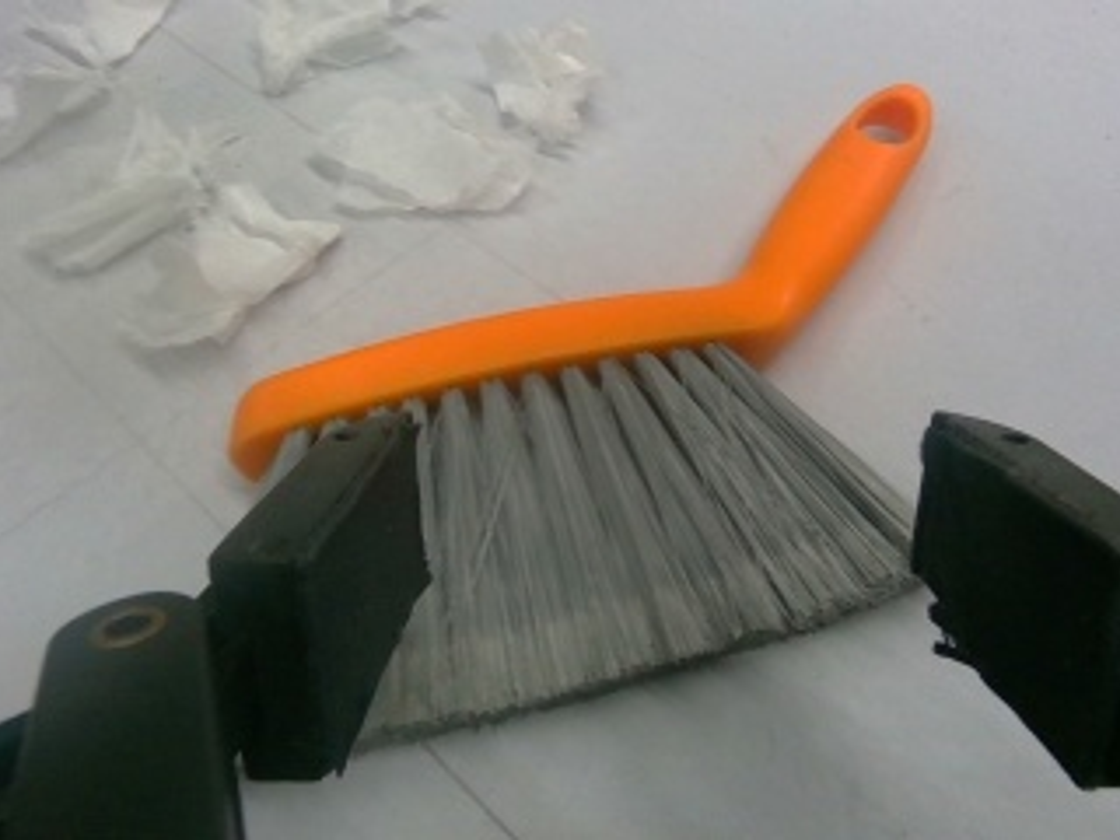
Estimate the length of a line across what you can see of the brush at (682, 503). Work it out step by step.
Real size ≈ 7.8 cm
Endpoints: (588, 301), (750, 647)
Size in the image = √((750 − 588)² + (647 − 301)²) = 382 px
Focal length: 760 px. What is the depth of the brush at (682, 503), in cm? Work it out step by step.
Distance = focal length × real size ÷ size in the image = 760 × 7.8 ÷ 382 = 15.5 cm
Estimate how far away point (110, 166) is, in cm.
21.3
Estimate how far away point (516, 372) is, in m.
0.158
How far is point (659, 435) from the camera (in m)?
0.151
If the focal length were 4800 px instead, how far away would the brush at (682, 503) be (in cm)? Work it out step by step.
Distance = focal length × real size ÷ size in the image = 4800 × 7.8 ÷ 382 = 98.0 cm
